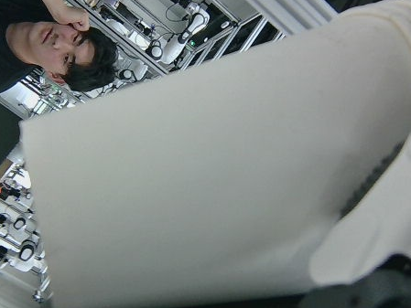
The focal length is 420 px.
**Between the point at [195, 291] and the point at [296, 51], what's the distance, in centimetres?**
approx. 6.3 centimetres

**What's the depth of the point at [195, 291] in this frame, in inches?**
approx. 3.8 inches

